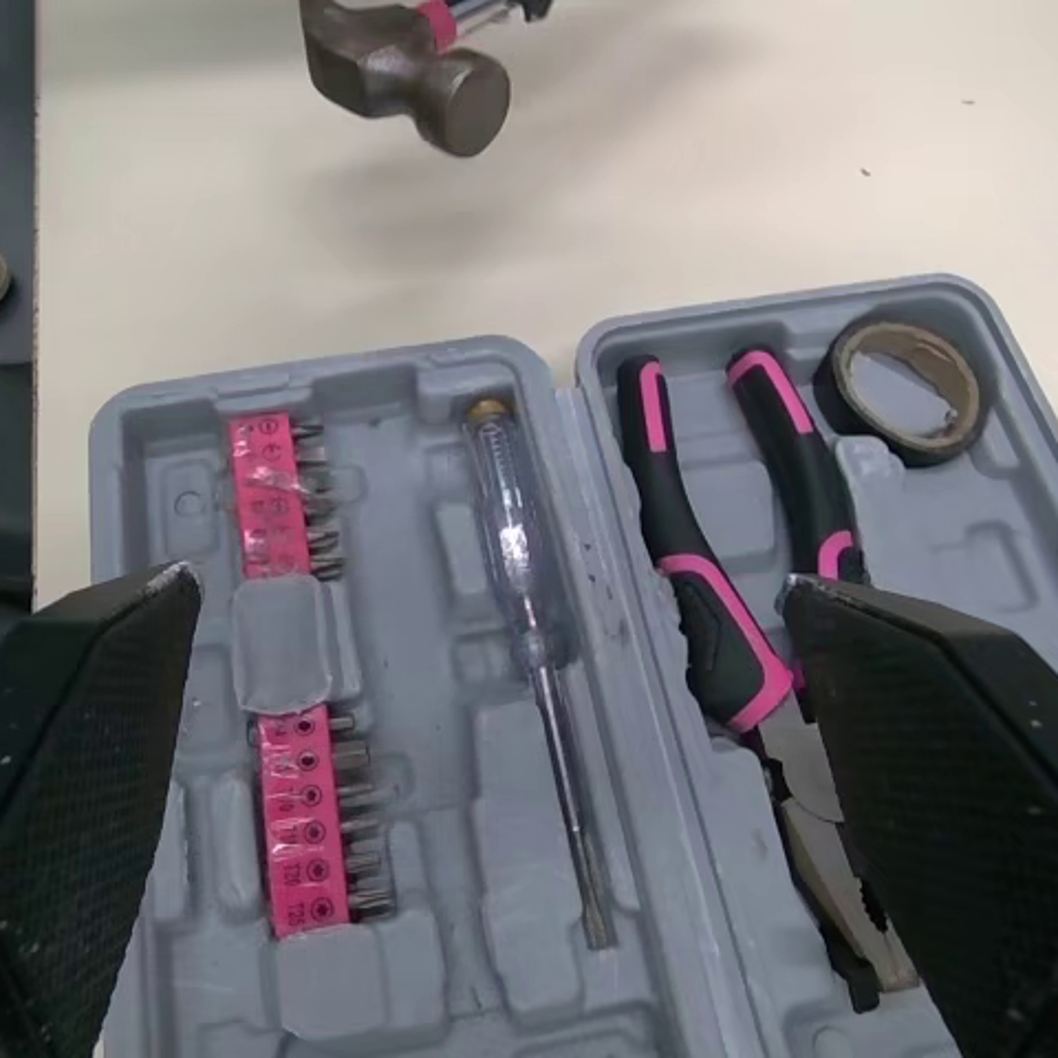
**Seen from the reverse side of a transparent slide of this photo, which side of the dark tape roll @ (907, 342) is the hammer @ (378, 60) on: left or right?**
Right

**Scanning the photo from the right edge inward, does the dark tape roll @ (907, 342) show up later than the hammer @ (378, 60)?**
No

